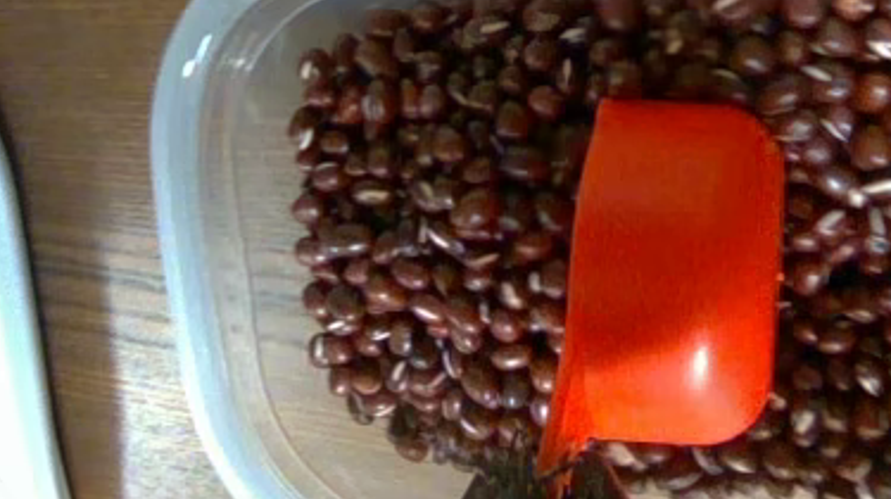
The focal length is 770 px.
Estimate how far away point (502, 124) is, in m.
0.128
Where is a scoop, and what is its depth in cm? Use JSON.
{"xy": [668, 355], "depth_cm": 10.5}
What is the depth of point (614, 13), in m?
0.126
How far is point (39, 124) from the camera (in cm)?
23.8
